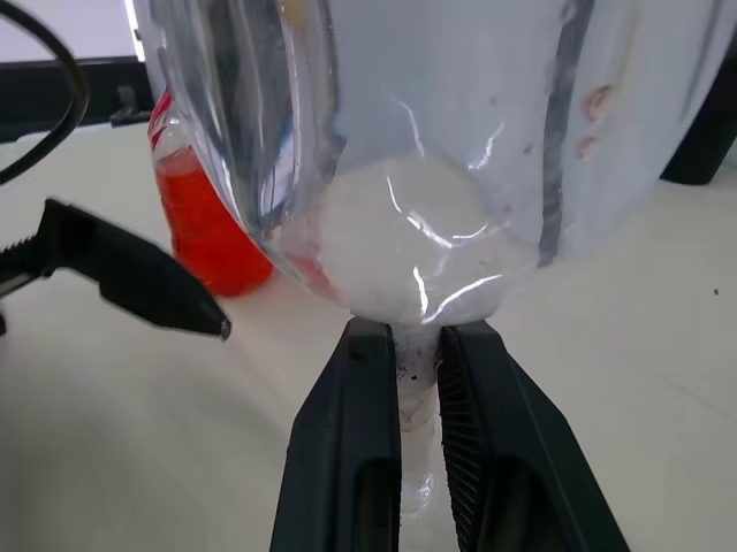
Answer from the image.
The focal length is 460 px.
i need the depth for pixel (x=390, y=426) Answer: Around 6.2 cm
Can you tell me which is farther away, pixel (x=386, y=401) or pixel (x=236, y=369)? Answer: Pixel (x=236, y=369)
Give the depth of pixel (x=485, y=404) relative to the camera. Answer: Around 6.6 cm
